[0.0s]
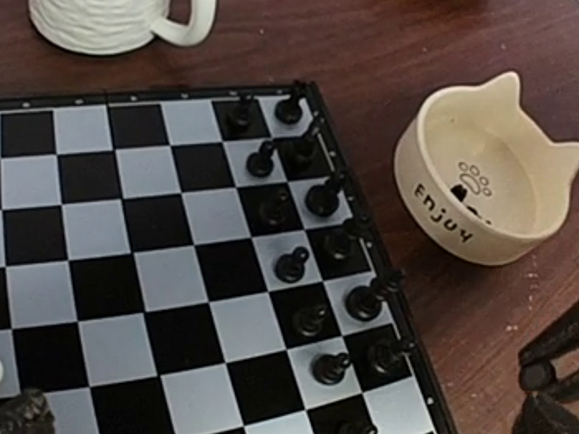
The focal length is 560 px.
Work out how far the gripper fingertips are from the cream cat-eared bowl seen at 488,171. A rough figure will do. approx 333 millimetres
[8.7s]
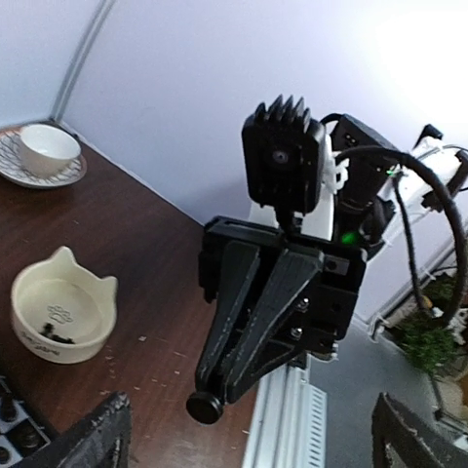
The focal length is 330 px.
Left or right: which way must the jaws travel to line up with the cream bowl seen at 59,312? From what I can see, left.
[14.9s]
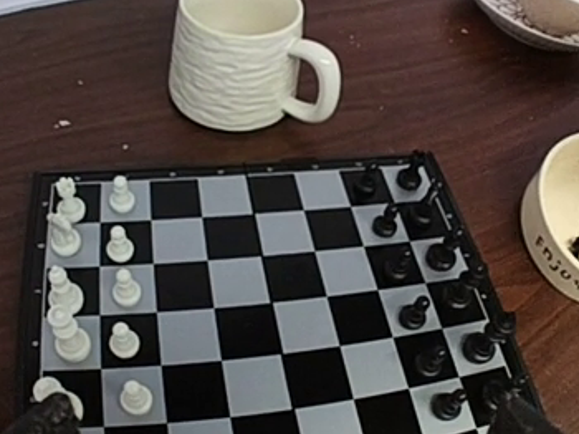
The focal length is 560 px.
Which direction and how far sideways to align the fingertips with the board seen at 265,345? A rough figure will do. I'd say 10 millimetres to the left.
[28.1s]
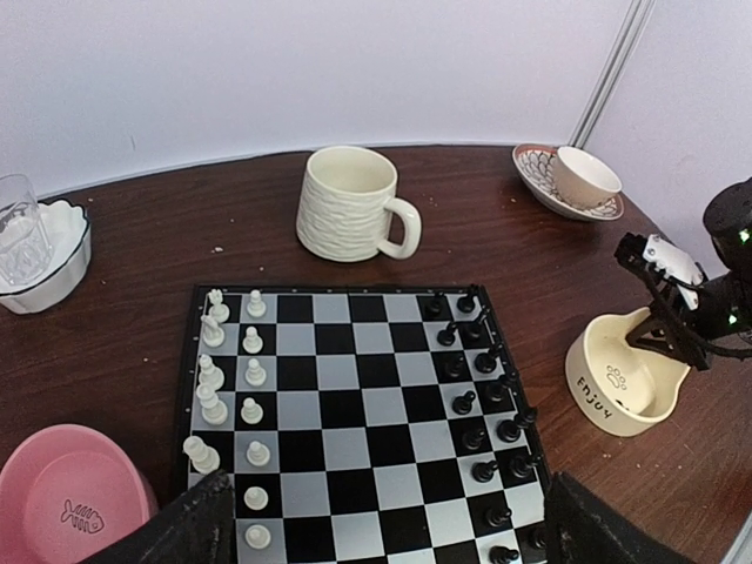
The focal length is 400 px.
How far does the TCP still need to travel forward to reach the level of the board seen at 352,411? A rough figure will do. That'd be 159 millimetres.
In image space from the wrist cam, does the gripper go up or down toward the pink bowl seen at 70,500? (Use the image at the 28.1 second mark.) Direction: down.
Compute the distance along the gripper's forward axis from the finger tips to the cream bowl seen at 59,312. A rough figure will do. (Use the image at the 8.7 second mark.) Estimated 216 millimetres.
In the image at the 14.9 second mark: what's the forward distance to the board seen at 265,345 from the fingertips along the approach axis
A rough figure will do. The board seen at 265,345: 151 millimetres.
